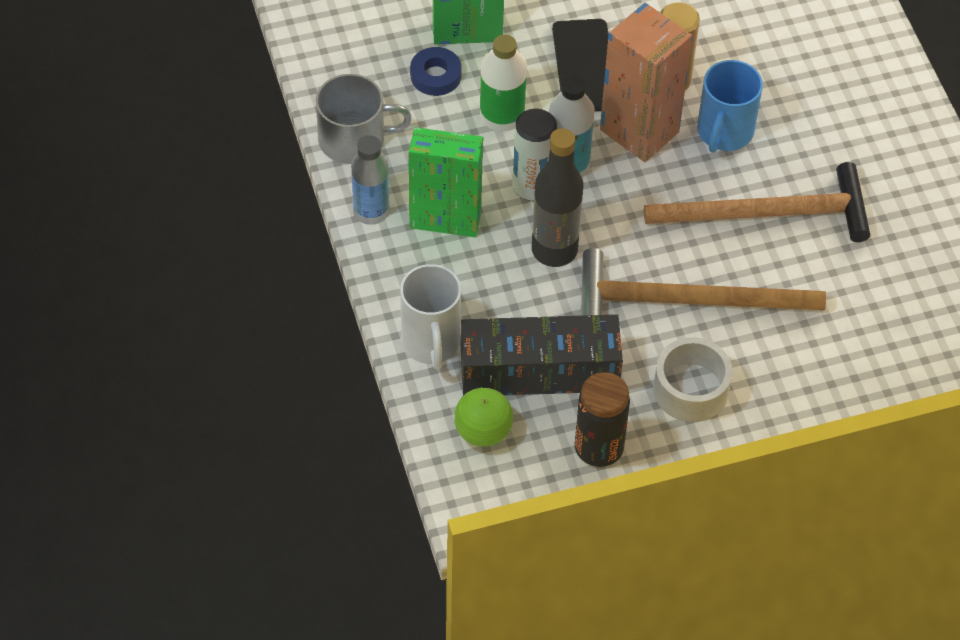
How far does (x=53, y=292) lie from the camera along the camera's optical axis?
4.203 metres

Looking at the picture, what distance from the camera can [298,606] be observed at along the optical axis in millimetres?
3887

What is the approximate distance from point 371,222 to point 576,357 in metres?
0.362

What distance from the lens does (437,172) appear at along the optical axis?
10.177 feet

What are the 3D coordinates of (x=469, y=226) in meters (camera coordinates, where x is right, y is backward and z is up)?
(-0.013, -3.187, 0.120)

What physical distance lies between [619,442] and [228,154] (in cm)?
157.6

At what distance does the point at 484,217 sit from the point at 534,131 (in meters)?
0.152

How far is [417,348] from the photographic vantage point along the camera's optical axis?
3.076m

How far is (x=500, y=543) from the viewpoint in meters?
2.765

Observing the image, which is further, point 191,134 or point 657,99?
point 191,134

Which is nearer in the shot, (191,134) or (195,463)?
(195,463)

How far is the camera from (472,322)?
3048mm

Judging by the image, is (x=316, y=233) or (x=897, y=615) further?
(x=316, y=233)

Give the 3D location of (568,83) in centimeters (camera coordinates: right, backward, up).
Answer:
(11.2, -313.7, 29.8)

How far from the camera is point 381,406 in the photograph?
4.090 meters

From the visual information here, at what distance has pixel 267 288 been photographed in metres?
4.215

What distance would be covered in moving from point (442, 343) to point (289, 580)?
3.153ft
